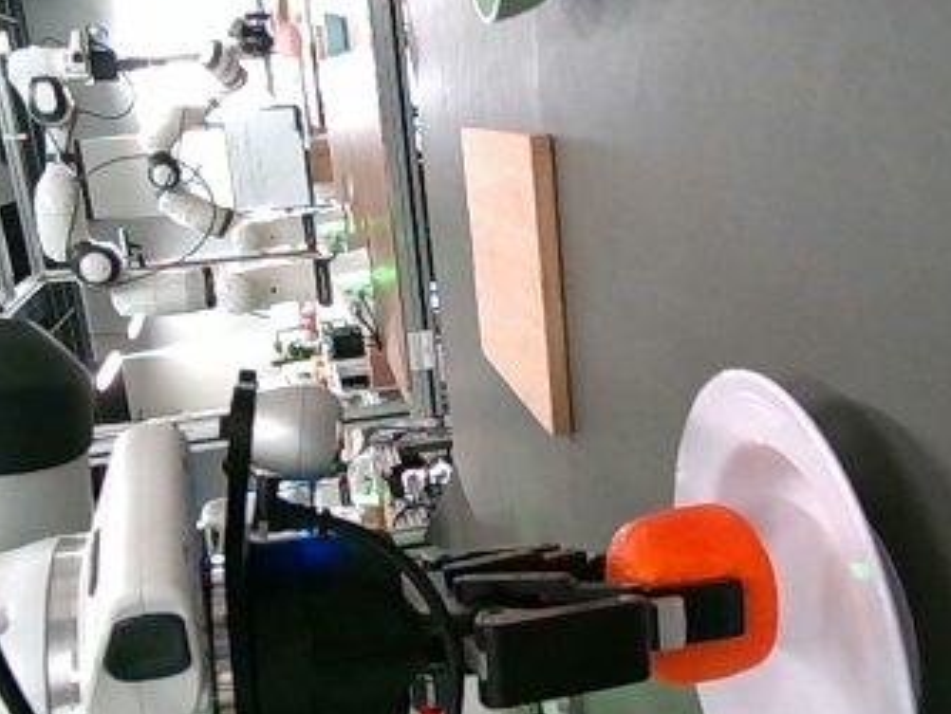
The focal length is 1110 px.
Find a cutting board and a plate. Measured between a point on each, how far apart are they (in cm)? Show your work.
Cutting board: at (513, 209), depth ≈ 91.1 cm
Plate: at (824, 706), depth ≈ 45.4 cm
Gap in the image plane ≈ 32.8 cm
Depth gap = 91.1 − 45.4 = 45.7 cm
Total distance = √(gap in the image plane² + depth gap²) = √(32.8² + 45.7²) = 56.3 cm
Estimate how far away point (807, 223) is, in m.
0.437
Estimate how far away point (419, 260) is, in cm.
218.0
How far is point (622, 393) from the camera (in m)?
0.731
